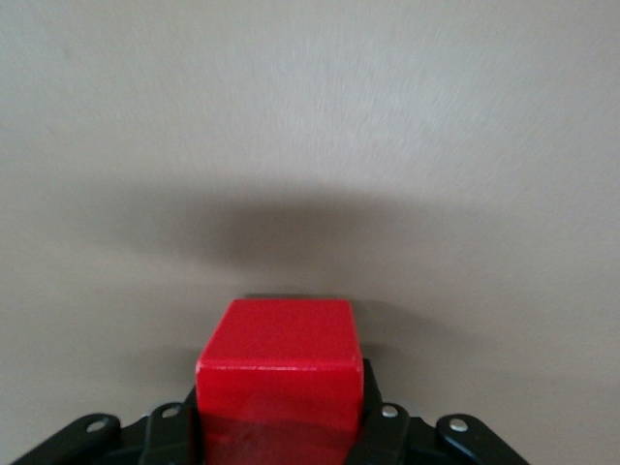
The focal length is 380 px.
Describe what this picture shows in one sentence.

A glossy red block sits between black gripper parts at the bottom of the view, in front of a plain greyish-beige surface with soft shadows on it.

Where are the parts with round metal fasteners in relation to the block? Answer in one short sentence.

They are next to the block, on its left and right sides.

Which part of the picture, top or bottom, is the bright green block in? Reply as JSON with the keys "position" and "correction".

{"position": "bottom", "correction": "The block is red, not green."}

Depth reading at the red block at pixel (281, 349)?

11.3 cm, roughly.

